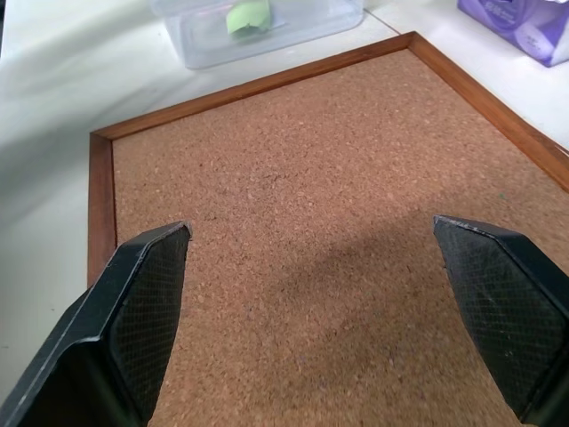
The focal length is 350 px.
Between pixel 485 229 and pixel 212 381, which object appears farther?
pixel 212 381

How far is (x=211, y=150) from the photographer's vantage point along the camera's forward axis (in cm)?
25.7

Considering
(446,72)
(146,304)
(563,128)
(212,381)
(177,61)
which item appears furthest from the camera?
(177,61)

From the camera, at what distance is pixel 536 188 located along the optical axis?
202 mm

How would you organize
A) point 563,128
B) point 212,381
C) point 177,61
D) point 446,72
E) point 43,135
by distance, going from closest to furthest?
point 212,381 < point 563,128 < point 446,72 < point 43,135 < point 177,61

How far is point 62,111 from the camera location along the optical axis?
13.01 inches

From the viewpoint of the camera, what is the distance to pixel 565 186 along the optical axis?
0.653ft

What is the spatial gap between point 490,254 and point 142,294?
73mm

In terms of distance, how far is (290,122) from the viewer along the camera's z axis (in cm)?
26.5

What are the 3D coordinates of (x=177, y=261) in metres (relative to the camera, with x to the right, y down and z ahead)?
(-0.026, 0.012, 0.090)

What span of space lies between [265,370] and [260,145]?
0.153 meters

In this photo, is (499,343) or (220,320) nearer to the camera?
(499,343)

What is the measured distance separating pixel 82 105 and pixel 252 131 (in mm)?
187

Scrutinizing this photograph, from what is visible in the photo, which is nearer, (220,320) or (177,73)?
(220,320)

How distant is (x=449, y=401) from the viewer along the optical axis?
0.145 m

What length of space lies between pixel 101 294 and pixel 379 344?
135 mm

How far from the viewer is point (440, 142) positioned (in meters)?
0.234

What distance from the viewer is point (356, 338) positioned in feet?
0.543

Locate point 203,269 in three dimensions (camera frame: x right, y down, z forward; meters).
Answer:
(-0.043, 0.032, 0.199)

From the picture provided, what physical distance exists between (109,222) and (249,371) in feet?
0.439

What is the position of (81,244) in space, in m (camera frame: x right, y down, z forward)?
(-0.130, 0.020, 0.228)

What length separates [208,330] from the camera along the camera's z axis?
178 millimetres

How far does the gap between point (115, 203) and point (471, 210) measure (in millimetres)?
226
